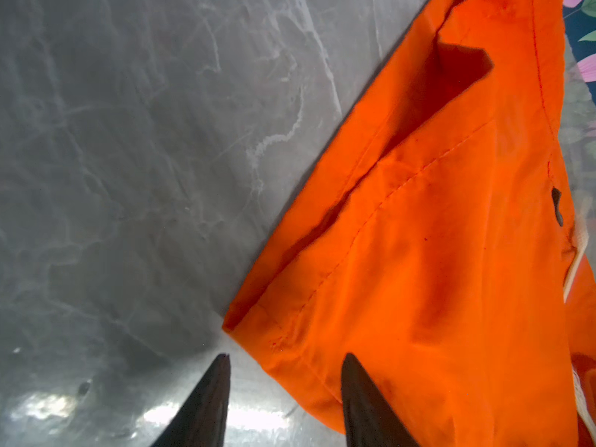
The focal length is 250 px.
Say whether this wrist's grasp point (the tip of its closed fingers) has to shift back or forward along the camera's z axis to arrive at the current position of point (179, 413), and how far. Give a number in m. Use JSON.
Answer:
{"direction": "back", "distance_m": 0.032}

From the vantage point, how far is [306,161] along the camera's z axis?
0.120 meters

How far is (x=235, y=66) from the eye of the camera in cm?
10.1

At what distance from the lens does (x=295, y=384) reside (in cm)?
11.5

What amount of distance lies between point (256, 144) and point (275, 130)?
0.012m

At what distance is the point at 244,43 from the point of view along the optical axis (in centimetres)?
10.2

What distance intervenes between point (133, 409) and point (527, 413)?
330 mm

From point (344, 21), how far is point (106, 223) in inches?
5.34

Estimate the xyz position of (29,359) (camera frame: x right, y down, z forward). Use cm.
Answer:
(-8.5, 4.0, 7.4)

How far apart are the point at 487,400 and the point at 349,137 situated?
0.183m

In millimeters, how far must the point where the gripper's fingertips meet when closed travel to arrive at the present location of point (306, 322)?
25

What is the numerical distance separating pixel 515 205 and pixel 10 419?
0.312 meters

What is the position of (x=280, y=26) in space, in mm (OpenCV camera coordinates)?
(-8, -81, 110)

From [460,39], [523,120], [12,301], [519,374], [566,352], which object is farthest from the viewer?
[566,352]

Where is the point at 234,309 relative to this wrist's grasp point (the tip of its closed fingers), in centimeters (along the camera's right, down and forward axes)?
(-2.2, -1.7, 1.2)

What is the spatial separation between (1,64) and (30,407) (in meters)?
0.098

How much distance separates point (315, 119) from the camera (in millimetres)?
121

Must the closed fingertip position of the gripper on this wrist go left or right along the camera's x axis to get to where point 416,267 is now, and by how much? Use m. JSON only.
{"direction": "right", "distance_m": 0.072}

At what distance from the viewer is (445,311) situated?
0.470 feet

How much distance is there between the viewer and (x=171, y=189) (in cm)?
9.2

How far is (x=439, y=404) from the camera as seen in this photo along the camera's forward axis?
160mm

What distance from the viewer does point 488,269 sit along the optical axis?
0.200 metres

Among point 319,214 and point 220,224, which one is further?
point 319,214

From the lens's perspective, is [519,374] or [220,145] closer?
[220,145]

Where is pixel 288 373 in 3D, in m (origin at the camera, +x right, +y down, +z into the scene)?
(-0.005, 0.064, 0.113)

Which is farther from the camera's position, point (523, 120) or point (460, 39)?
point (523, 120)

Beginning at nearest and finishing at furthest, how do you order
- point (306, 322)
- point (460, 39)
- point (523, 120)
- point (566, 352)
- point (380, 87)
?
point (306, 322) < point (380, 87) < point (460, 39) < point (523, 120) < point (566, 352)
